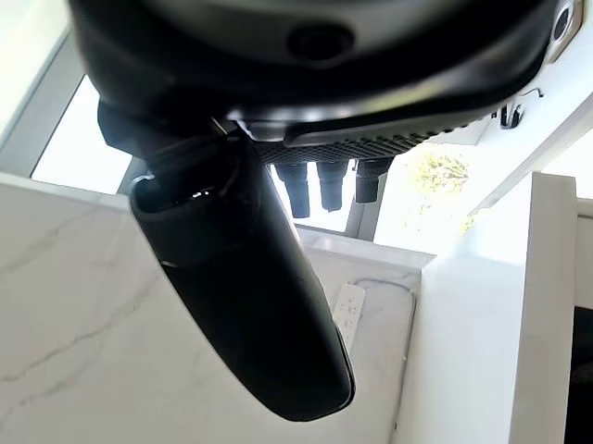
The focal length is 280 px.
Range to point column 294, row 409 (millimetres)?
Point column 294, row 409 lies at roughly 79mm from the camera.
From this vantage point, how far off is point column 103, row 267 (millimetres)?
Judging by eye, point column 103, row 267 is 860mm from the camera.
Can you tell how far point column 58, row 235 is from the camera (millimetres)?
Judging by eye, point column 58, row 235 is 928mm from the camera.
